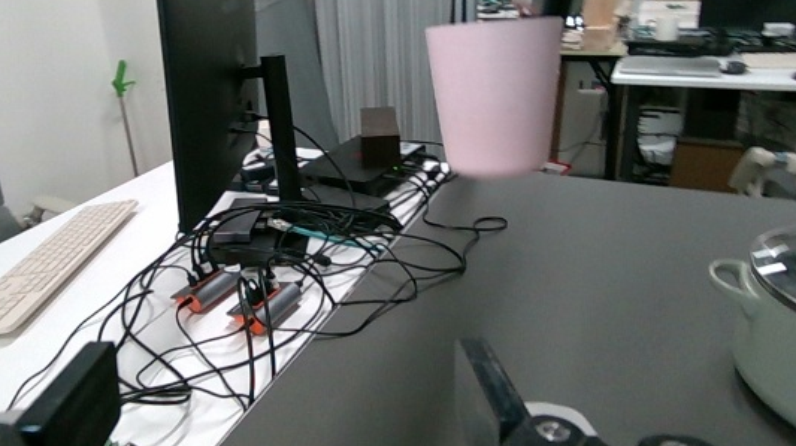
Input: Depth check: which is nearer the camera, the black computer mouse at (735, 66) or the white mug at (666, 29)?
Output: black computer mouse
